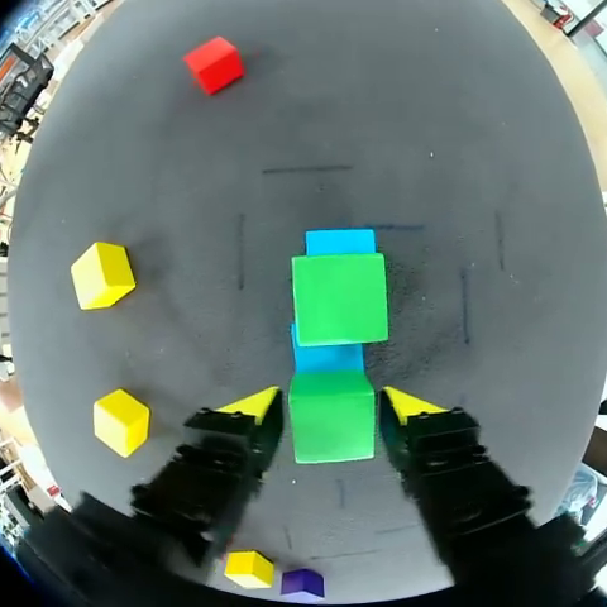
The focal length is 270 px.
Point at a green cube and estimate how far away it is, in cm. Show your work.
Pixel: (339, 290)
Edges: (294, 302), (386, 296)
Size in pixels = √((386 - 294)² + (302 - 296)²) = 92 px
Real size ≈ 3.0 cm
Distance from the camera = focal length × real size / size in pixels = 270 × 3.0 / 92 = 8.8 cm
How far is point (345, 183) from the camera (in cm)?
14.2
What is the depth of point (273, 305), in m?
0.14
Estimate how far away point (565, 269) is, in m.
0.16
